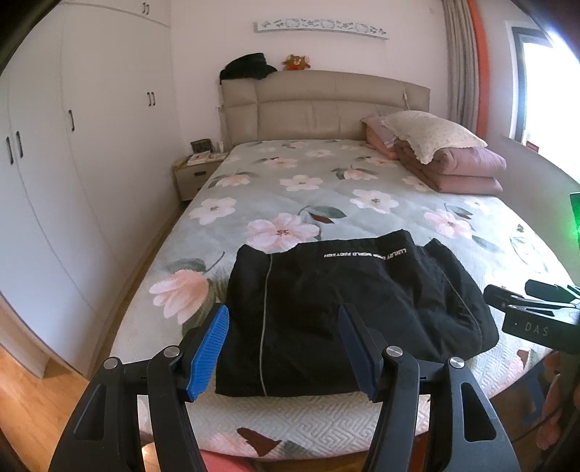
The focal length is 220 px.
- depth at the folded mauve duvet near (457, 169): 0.80 metres
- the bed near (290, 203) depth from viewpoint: 0.79 metres
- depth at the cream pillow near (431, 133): 0.87 metres
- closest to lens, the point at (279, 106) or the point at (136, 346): the point at (136, 346)
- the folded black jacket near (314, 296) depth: 0.34 metres
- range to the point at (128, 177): 1.17 metres
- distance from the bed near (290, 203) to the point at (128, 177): 1.18 metres
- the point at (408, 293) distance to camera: 0.34 metres
